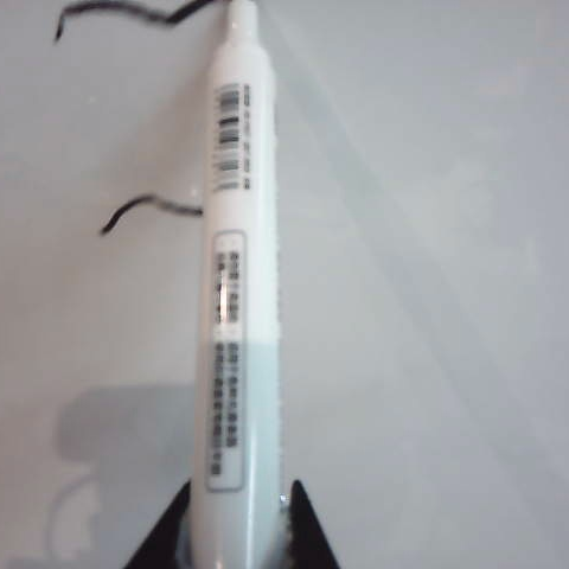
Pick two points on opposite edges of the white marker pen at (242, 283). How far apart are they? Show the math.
Real size ≈ 1.4 cm
Opposite edges: (201, 285), (277, 283)
Size in pixels = √((277 - 201)² + (285 - 283)²) = 76 px
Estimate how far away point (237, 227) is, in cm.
9.9
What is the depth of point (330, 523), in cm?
23.6
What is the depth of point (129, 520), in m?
0.259
